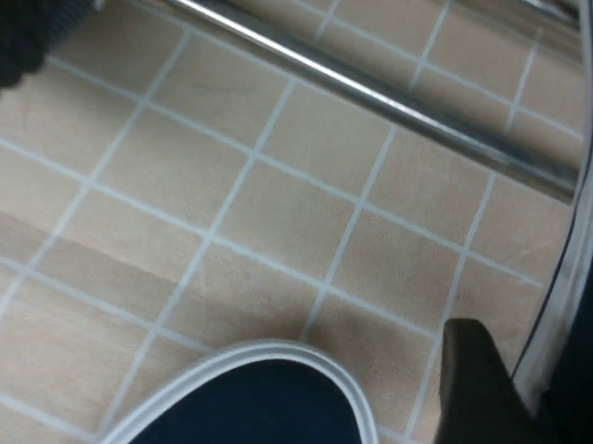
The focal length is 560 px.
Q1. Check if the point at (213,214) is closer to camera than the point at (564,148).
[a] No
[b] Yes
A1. b

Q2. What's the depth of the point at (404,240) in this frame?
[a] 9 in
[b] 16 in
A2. a

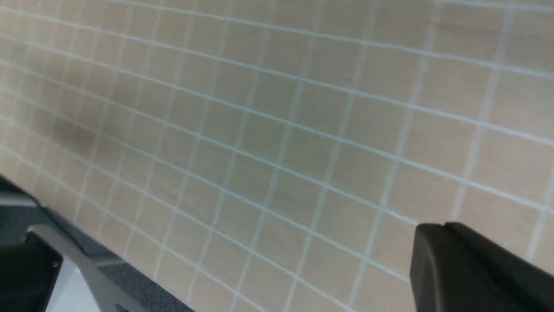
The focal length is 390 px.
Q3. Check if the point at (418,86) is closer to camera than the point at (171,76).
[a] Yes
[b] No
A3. a

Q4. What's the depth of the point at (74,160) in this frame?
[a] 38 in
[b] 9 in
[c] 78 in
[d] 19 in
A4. d

